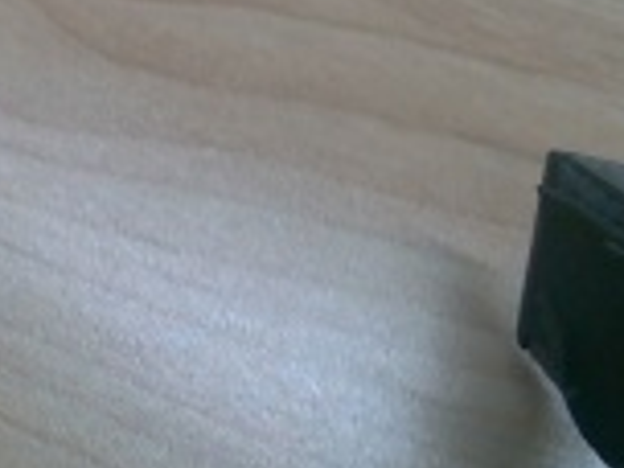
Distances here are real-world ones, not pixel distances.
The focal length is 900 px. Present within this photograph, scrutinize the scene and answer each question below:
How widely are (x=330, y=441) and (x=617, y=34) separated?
0.072m

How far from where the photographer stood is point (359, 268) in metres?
0.117

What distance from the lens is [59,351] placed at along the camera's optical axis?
0.106 m

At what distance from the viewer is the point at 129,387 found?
10.6cm

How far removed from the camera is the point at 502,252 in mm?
121

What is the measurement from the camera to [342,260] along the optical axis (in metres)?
0.117

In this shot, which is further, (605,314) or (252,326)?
(252,326)

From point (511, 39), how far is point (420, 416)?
0.056 m

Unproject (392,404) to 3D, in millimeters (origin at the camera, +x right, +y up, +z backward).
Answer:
(8, -20, -112)

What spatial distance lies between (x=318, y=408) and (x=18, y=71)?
2.33 inches

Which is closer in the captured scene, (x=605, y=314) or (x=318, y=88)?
(x=605, y=314)

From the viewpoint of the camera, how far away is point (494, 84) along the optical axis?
131 millimetres

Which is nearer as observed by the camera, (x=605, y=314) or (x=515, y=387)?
(x=605, y=314)

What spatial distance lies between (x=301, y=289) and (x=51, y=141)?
3.8cm

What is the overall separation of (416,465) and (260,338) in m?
0.022

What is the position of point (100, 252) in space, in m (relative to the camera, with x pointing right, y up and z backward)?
(-0.027, -0.003, -0.111)

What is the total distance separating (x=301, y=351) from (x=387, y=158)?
1.14 inches

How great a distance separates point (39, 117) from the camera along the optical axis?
11.6 centimetres

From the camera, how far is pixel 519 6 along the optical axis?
0.136 metres

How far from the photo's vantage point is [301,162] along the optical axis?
121 millimetres

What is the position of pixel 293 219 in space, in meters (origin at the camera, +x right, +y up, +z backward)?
(-0.003, 0.002, -0.117)
